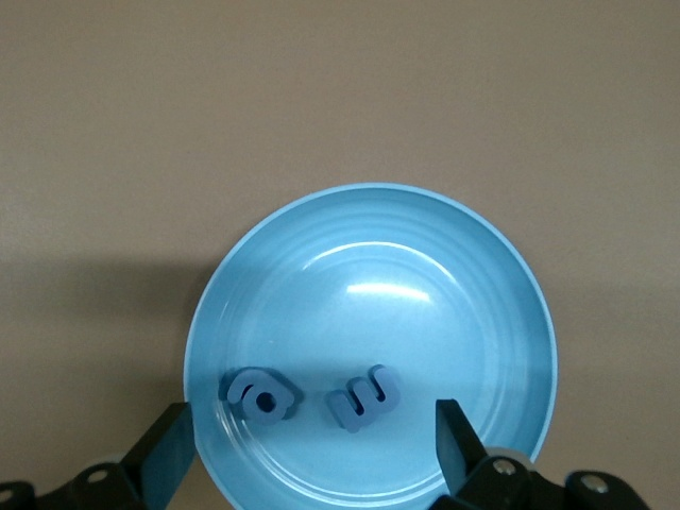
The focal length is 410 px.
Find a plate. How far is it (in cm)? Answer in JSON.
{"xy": [446, 319], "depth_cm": 23.7}
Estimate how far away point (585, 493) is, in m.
0.092
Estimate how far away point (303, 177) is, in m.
0.237
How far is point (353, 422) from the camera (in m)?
0.224
